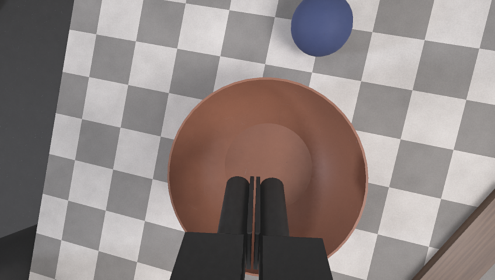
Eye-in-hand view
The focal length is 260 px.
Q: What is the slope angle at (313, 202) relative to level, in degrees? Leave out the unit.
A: 46
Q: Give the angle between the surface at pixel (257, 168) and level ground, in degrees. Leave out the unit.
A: 0
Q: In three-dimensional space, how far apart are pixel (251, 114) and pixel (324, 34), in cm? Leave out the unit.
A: 7.5
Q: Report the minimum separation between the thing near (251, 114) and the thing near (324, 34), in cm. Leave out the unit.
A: 3.3
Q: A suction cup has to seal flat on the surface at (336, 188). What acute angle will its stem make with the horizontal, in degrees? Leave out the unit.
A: 32
